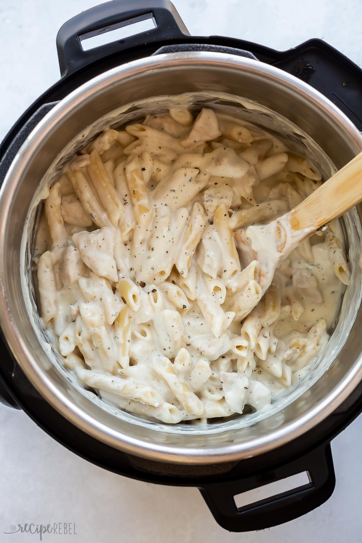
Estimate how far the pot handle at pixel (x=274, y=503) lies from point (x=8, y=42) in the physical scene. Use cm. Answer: ~39.2 cm
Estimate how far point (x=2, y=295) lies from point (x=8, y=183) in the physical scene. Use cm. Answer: ~6.7 cm
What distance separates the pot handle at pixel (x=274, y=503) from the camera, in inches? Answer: ~17.1 in
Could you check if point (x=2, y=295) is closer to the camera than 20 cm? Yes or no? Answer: no
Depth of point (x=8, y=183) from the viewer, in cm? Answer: ~39.3 cm
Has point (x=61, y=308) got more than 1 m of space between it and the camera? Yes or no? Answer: no
